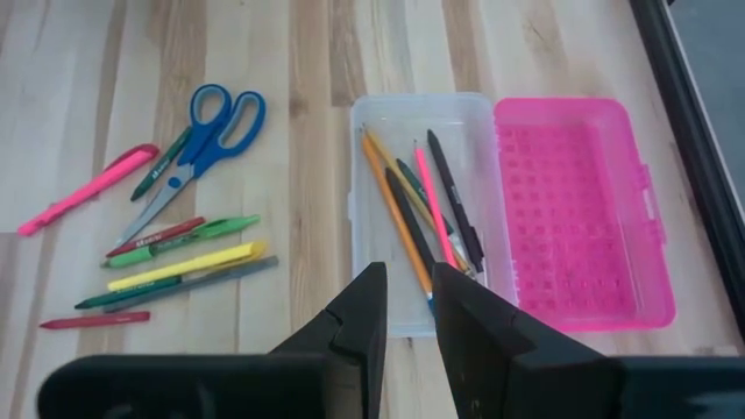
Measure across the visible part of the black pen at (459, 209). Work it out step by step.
True size ≈ 14.3 cm
Opposite edges: (432, 131), (481, 272)
Size in the image = √((481 - 432)² + (272 - 131)²) = 149 px
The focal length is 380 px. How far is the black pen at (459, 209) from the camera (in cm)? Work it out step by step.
Distance from the camera = focal length · true size / size in the image = 380 · 14.3 / 149 = 36.5 cm
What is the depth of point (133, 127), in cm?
37.2
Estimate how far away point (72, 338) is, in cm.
31.5
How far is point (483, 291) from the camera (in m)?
0.085
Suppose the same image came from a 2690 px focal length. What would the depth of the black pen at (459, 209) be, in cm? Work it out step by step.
Distance from the camera = focal length · true size / size in the image = 2690 · 14.3 / 149 = 258.2 cm
